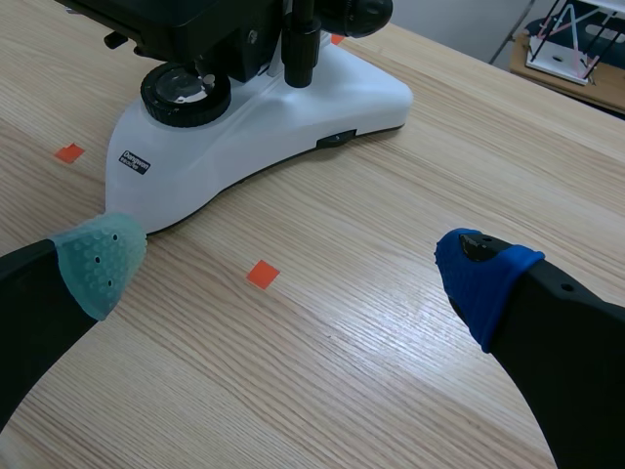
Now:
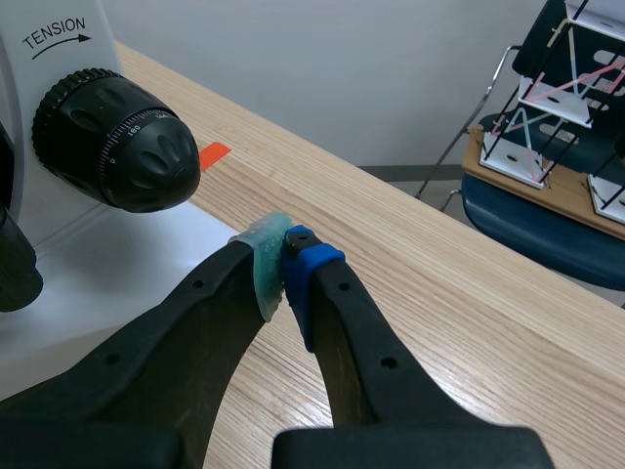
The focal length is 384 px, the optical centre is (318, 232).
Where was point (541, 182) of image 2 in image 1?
[585, 78]
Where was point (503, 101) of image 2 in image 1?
[548, 5]
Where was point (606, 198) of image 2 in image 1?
out of view
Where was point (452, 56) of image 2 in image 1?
out of view
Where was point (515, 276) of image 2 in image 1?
[570, 113]
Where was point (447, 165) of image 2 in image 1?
hidden
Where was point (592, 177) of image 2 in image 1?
out of view
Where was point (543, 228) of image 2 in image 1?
hidden
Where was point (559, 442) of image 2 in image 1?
[602, 203]
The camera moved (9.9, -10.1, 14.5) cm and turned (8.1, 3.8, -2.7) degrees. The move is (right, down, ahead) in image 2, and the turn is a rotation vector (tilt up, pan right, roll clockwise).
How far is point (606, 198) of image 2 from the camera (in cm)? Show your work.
In image 1: out of view, so can't triangulate
Depth: about 94.5 cm
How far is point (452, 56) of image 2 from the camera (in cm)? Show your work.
In image 1: out of view, so can't triangulate
Depth: about 108.1 cm
